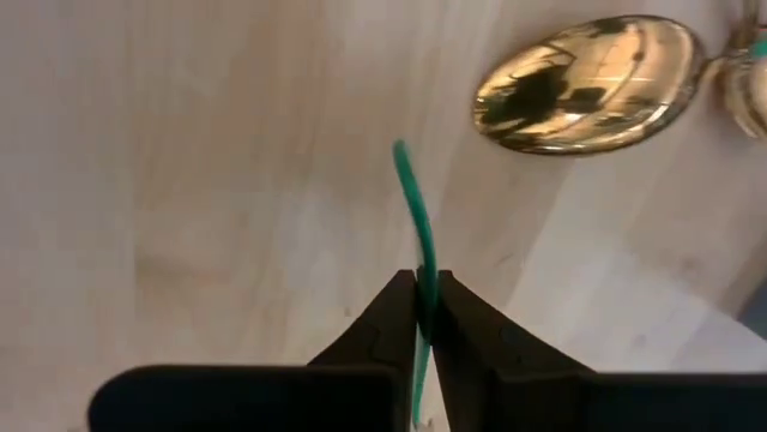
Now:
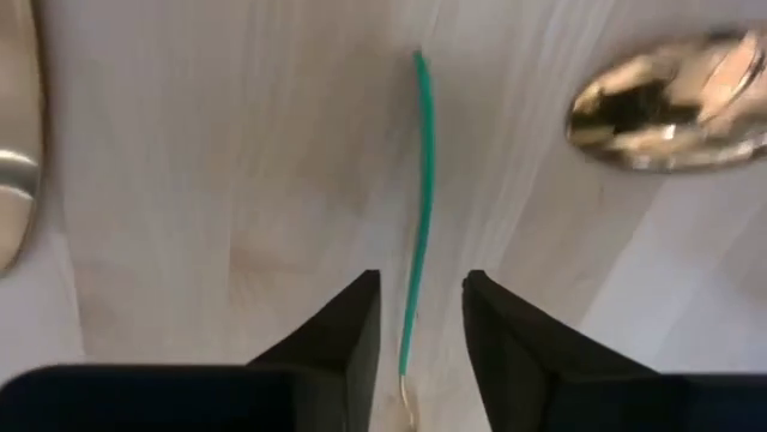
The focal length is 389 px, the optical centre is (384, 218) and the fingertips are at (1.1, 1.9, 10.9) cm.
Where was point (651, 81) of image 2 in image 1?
[549, 68]
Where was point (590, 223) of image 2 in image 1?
[507, 206]
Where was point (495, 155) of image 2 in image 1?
[409, 145]
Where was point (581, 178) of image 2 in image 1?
[495, 163]
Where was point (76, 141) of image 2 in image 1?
out of view
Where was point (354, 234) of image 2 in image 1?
[270, 234]
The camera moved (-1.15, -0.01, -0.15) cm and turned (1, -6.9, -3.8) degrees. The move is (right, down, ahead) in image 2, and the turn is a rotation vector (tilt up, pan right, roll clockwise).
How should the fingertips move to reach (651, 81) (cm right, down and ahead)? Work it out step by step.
Same point in image 1: (549, 68)
Lens distortion: small
With the camera's turn undone = (549, 68) rotated by (-1, 6.9, 3.8) degrees = (616, 80)
Parallax in x = 616 - 651 = -35 px
Pixels from centre = 616 - 384 = 232 px
Depth = (focal length * move right - pixels from centre * move ahead) / parallax = (389 * (-1.15) - 232 * (-0.15)) / (-35) = (-447.35 - (-34.8)) / (-35) = -412.55 / (-35) = 11.8 cm
Right of the camera = (x - centre x) * depth / focal length = (651 - 384) * 11.8 / 389 = 8.1 cm
Down from the camera = (y - centre y) * depth / focal length = (81 - 218) * 11.8 / 389 = -4.2 cm
Offset = (right, down, depth) - fingertips = (8.1, -4.2, 11.8) - (1.1, 1.9, 10.9) = (7.0, -6.1, 0.9) cm
Between the fingers? no
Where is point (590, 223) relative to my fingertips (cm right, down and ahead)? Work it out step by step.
Same point in image 1: (507, 206)
Lens distortion: small
With the camera's turn undone = (507, 206) rotated by (-1, 6.9, 3.8) degrees = (561, 223)
Parallax in x = 561 - 590 = -29 px
Pixels from centre = 561 - 384 = 177 px
Depth = (focal length * move right - pixels from centre * move ahead) / parallax = (389 * (-1.15) - 177 * (-0.15)) / (-29) = (-447.35 - (-26.55)) / (-29) = -420.8 / (-29) = 14.5 cm
Right of the camera = (x - centre x) * depth / focal length = (590 - 384) * 14.5 / 389 = 7.7 cm
Down from the camera = (y - centre y) * depth / focal length = (223 - 218) * 14.5 / 389 = 0.2 cm
Offset = (right, down, depth) - fingertips = (7.7, 0.2, 14.5) - (1.1, 1.9, 10.9) = (6.6, -1.7, 3.6) cm
Between the fingers? no
